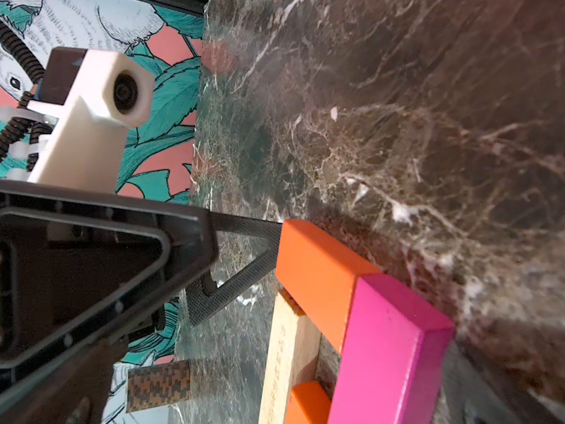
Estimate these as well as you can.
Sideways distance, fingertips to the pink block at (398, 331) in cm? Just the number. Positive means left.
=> -3.6
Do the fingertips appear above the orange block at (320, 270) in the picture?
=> no
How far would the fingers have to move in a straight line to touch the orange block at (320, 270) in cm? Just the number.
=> 4.7
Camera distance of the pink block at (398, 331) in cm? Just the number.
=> 9.9
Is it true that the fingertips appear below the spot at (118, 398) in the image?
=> no
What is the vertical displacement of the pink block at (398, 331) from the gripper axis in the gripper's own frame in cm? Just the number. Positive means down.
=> -0.3
